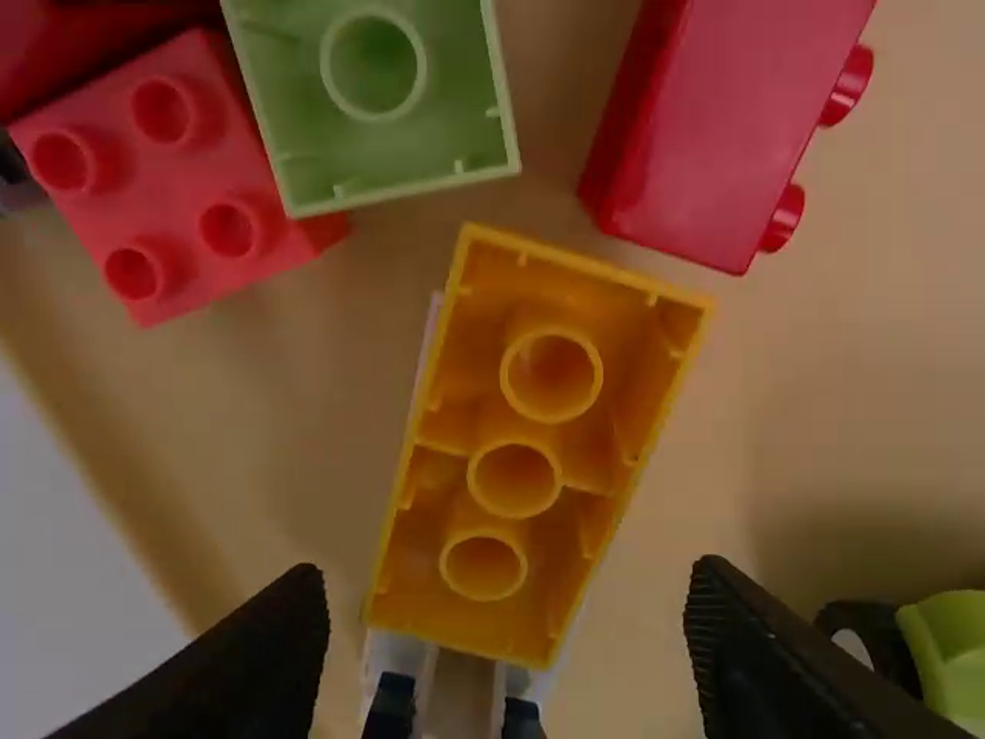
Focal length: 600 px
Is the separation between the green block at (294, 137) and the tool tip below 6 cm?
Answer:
nope
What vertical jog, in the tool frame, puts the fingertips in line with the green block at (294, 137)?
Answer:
up: 6.6 cm
